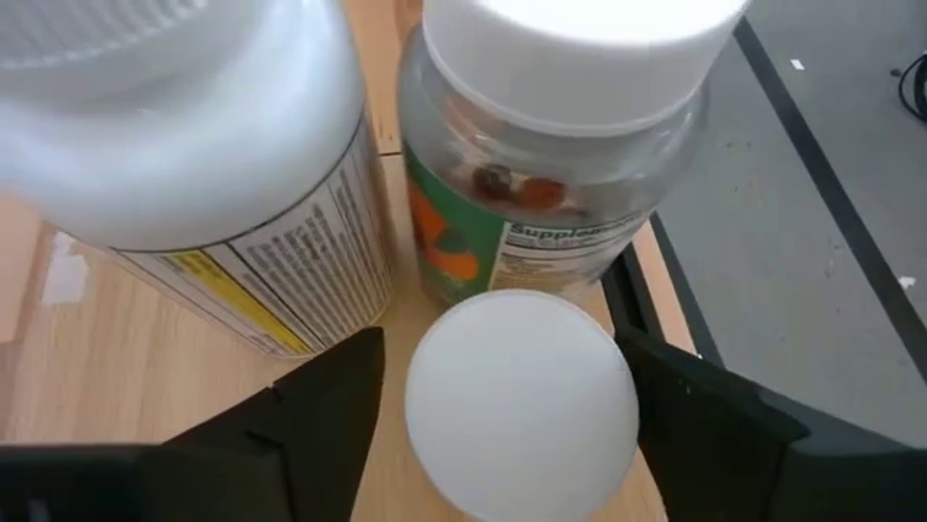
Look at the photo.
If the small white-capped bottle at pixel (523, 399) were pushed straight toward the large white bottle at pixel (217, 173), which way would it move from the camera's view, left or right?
left

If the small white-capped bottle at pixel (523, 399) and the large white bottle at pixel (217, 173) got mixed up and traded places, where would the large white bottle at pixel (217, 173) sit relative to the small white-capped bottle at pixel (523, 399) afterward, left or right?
right

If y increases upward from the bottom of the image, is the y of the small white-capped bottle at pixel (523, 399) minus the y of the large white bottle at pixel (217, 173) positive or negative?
negative

